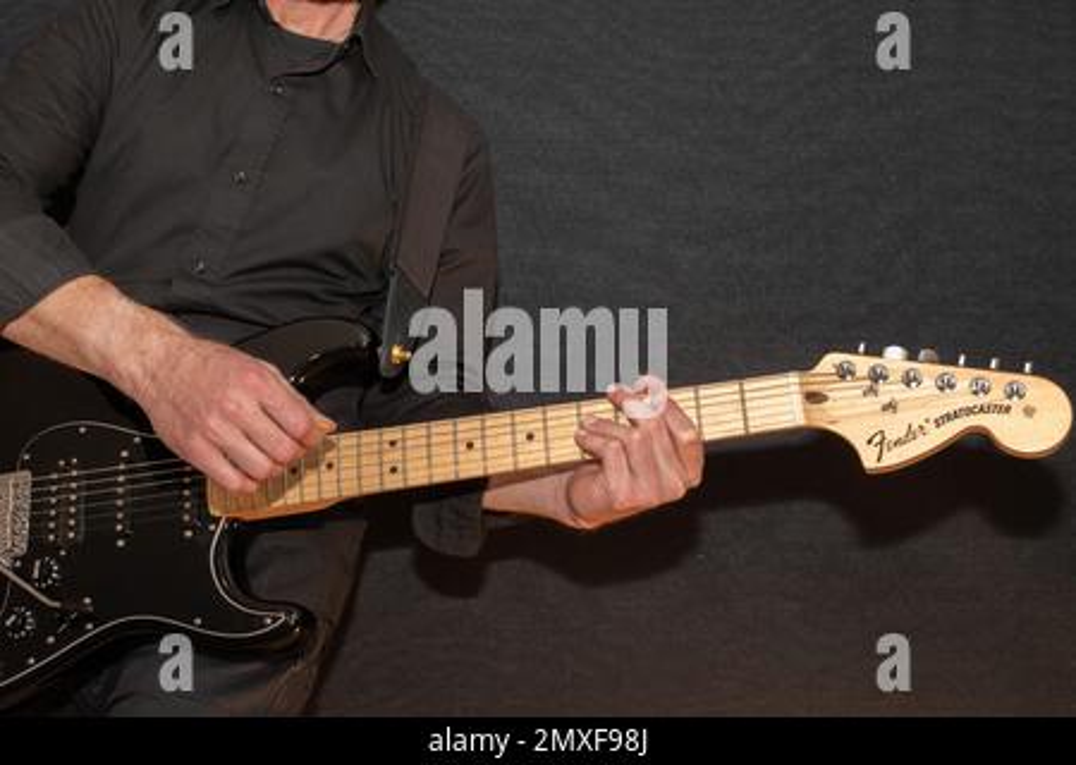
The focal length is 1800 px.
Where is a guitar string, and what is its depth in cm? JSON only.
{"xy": [376, 450], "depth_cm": 146.0}
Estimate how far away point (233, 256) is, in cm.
153.8
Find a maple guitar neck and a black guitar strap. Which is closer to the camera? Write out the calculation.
Maple guitar neck: pixel (718, 412), depth ≈ 138.7 cm
Black guitar strap: pixel (422, 225), depth ≈ 159.3 cm
Compare the depths: 138.7 < 159.3
Closer to the camera: maple guitar neck
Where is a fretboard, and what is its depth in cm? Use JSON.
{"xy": [503, 445], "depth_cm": 143.7}
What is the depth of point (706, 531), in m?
1.837
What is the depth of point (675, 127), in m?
1.803
